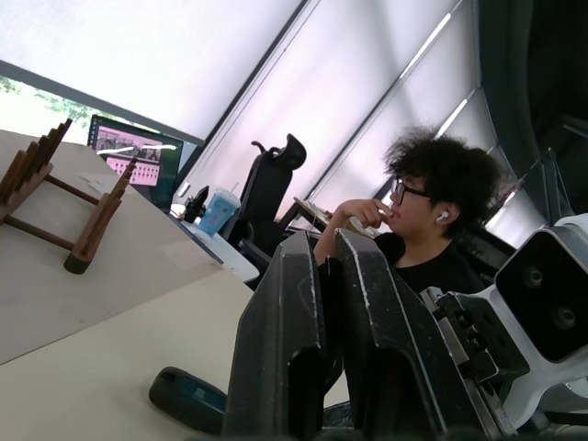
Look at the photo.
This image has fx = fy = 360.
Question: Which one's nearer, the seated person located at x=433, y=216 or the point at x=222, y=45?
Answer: the seated person located at x=433, y=216

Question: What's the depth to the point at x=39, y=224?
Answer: about 16.7 inches

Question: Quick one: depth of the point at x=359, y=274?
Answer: about 2.8 inches

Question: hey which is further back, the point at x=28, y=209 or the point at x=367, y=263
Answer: the point at x=28, y=209

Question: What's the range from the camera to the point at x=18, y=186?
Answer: about 17.0 inches

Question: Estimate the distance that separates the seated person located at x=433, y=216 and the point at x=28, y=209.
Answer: about 29.9 inches

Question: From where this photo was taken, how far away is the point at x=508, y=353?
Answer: about 5.9 inches

